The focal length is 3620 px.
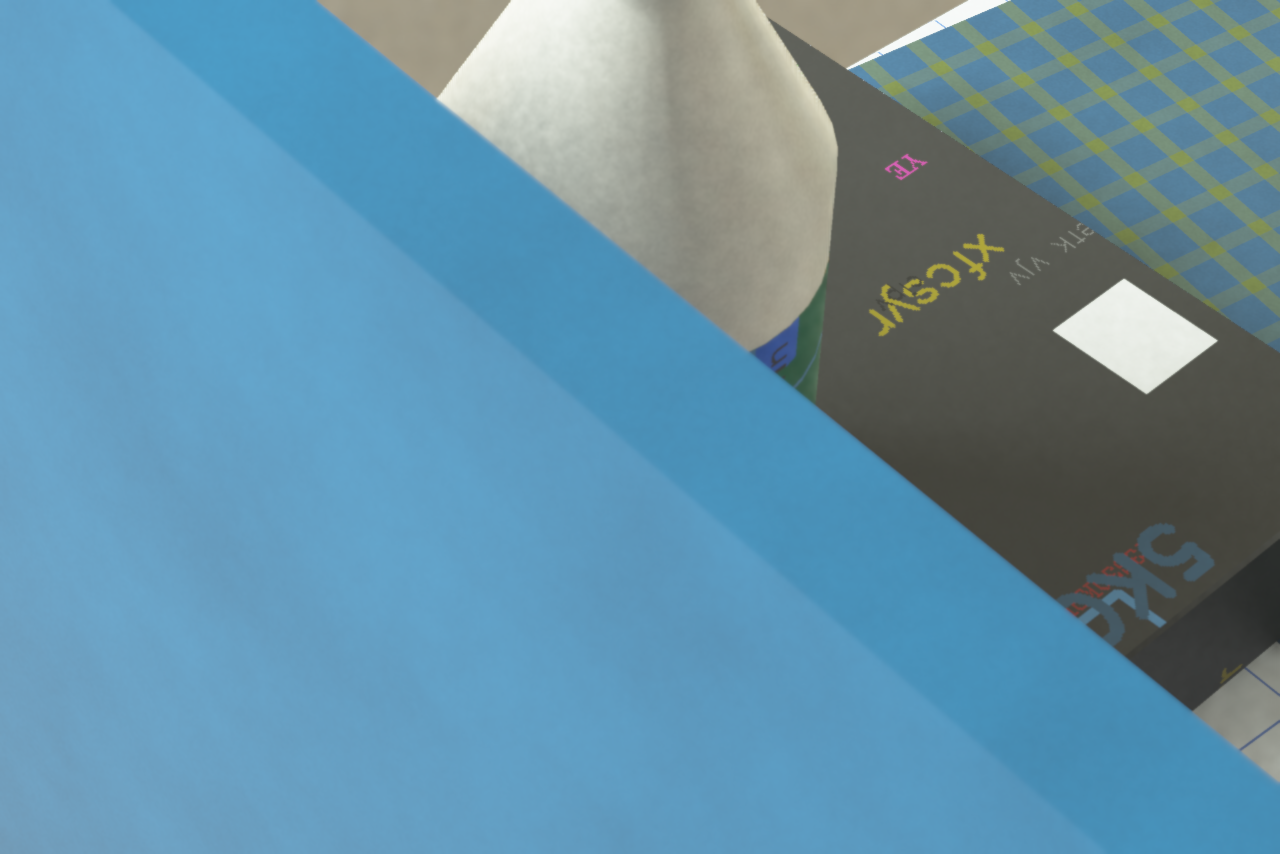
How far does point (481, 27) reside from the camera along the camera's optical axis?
1260 millimetres

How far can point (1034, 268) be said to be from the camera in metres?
0.72

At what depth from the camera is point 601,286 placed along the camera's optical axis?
415 mm

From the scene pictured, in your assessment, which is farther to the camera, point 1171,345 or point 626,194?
point 1171,345

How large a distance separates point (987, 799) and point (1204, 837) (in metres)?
0.02

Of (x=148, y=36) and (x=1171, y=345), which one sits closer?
(x=148, y=36)

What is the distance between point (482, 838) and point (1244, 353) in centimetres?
27.3

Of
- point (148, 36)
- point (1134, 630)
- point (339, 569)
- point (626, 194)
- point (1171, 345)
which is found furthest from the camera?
point (1171, 345)

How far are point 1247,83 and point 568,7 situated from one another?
29.9 centimetres

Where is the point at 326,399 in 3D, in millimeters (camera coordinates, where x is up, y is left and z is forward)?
(3, 39, 453)

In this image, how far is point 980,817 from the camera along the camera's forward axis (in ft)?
1.23

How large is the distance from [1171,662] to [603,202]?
16.4cm

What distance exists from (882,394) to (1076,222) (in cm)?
6.5

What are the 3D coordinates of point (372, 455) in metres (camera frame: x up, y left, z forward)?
(-0.004, 0.033, 0.450)

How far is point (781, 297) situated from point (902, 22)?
87.1 cm

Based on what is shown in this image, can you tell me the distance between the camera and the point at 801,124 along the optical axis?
579 mm

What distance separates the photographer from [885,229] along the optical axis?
2.379 ft

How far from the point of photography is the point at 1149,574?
662 millimetres

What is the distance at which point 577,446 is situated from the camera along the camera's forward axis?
407 millimetres

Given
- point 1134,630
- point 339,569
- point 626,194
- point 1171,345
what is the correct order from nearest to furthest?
point 339,569
point 626,194
point 1134,630
point 1171,345

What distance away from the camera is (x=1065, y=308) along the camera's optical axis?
0.71m

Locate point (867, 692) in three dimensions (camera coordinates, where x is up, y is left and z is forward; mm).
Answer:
(-28, -24, 382)
